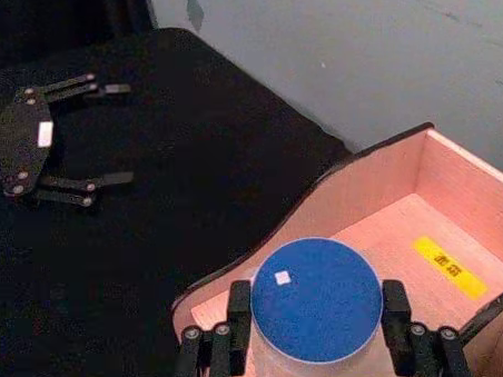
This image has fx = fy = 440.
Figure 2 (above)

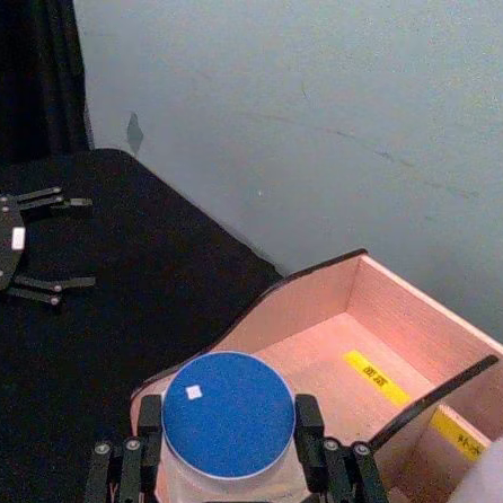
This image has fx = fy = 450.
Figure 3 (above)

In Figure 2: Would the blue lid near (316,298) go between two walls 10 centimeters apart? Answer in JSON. {"answer": true}
